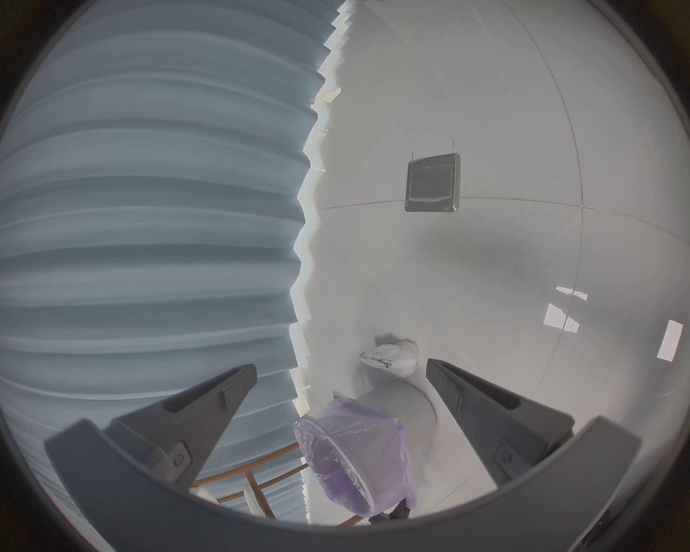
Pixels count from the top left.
How far away from the viewer does the surface at (308,318) sit (centimeters)? Number only.

74.7

Let me know the depth of the surface at (185,291). Measure in centimeters. Number only.

48.2

is the surface at (279,198) nearer to camera compared to the surface at (379,444)
Write 1 for yes and 0 for no.

0

Could you check which is nearer to the camera, the surface at (322,192) or the surface at (360,301)?

surface at (360,301)

need distance the surface at (441,365) to the surface at (185,291)
Measure in centimeters. Number only.

68.7

Could you estimate how far the surface at (441,365) is from the camera (centimeters)? Number only.

8.3

For the log: distance between the surface at (308,318) and the surface at (279,198) (centimeters)? Number only.

48.4

How distant is the surface at (360,301) from the surface at (322,192) (centimeters)? Number only.

41.2

